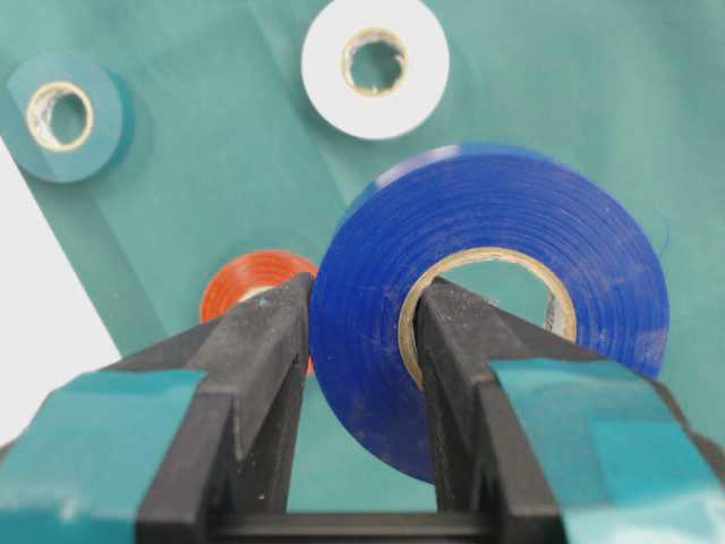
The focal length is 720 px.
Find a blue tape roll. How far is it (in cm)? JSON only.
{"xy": [51, 164], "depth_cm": 39.7}
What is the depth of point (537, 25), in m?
0.382
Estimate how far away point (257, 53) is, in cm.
39.8
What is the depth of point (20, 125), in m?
0.397
